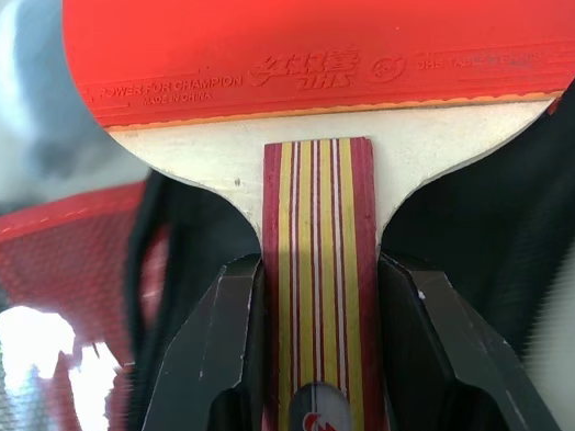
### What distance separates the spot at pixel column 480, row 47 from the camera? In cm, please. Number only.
10.1

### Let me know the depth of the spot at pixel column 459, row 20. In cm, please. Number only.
10.1

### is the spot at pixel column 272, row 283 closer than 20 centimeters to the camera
yes

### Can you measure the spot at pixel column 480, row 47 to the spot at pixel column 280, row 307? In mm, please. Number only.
74

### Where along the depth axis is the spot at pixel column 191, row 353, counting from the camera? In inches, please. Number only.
2.5

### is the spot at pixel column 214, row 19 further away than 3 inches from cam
yes

